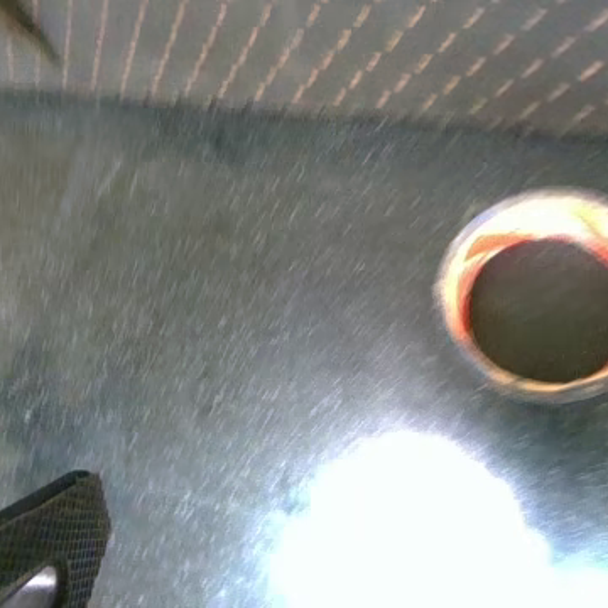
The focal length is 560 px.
Query: State the distance between the gripper fingertips and the tape roll @ (554,387).
Result: About 18.0 cm
